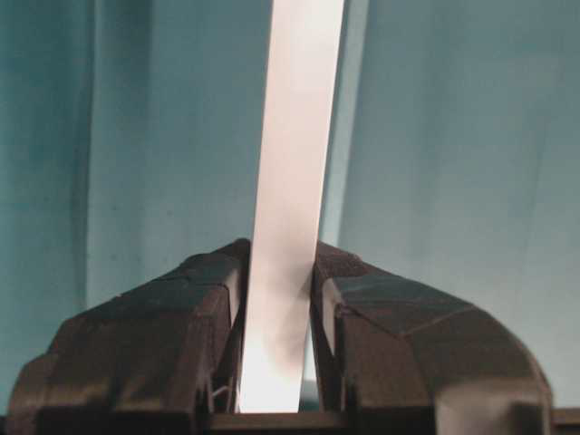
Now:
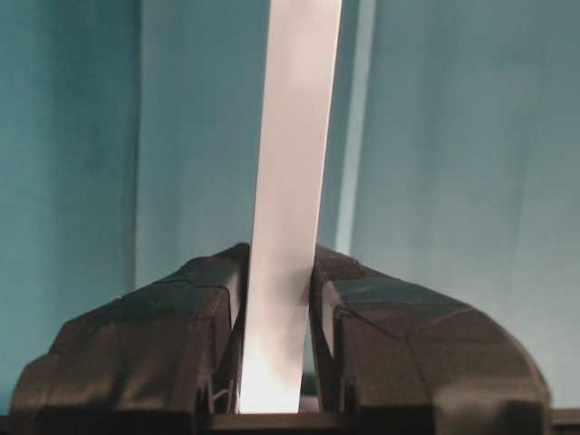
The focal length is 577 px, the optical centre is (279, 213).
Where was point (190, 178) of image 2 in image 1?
[152, 174]
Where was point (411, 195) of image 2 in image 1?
[408, 198]
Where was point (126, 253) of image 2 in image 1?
[76, 260]
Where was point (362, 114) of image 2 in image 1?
[353, 104]
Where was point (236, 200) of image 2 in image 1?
[205, 201]
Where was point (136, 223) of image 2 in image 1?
[88, 225]
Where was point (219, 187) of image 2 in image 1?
[186, 185]
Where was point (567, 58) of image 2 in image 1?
out of view
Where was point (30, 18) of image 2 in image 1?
out of view
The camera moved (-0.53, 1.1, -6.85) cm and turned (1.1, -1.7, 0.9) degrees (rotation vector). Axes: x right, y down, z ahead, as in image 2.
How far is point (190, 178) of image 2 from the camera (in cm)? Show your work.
Match in image 1: (152, 174)
Lens distortion: small
Without the rotation = (152, 174) rotated by (-1.1, 1.7, -0.9) degrees = (169, 187)
Shift in x = 169 - 190 = -21 px
Pixels from centre = 169 - 279 = -110 px
Depth = (focal length * move right - pixels from centre * move ahead) / shift = (577 * (-0.53) - (-110) * (-6.85)) / (-21) = (-305.81 - 753.5) / (-21) = -1059.31 / (-21) = 50.4 cm
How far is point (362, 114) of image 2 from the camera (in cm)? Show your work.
Match in image 1: (353, 104)
Lens distortion: small
Without the rotation = (353, 104) rotated by (-1.1, 1.7, -0.9) degrees = (369, 114)
Shift in x = 369 - 362 = 7 px, too small to triangulate
Estimated depth ≈ 48.2 cm
